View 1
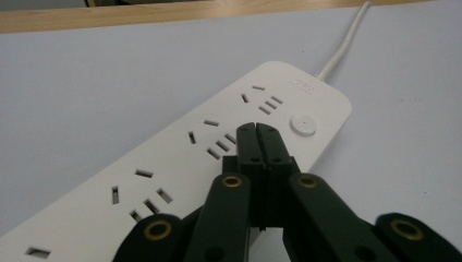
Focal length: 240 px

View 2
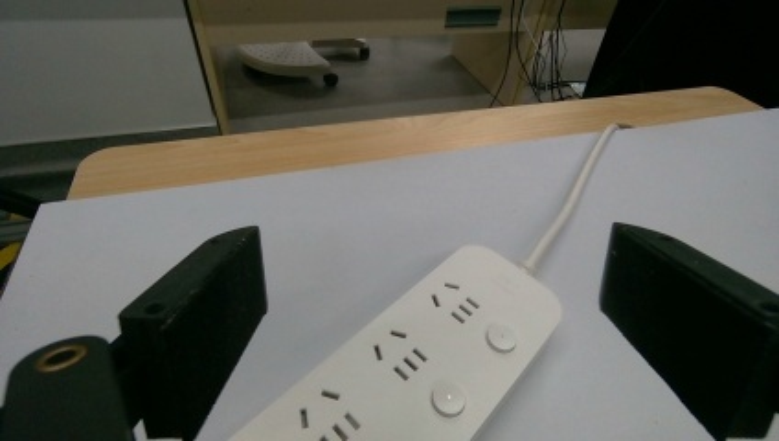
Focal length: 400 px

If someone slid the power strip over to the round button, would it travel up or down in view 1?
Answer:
up
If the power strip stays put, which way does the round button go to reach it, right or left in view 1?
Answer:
left
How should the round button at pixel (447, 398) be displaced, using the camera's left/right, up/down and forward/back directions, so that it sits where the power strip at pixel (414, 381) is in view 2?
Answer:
0.5 inches to the left, 0.2 inches up and 0.2 inches forward
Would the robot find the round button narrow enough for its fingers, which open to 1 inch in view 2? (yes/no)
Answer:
yes
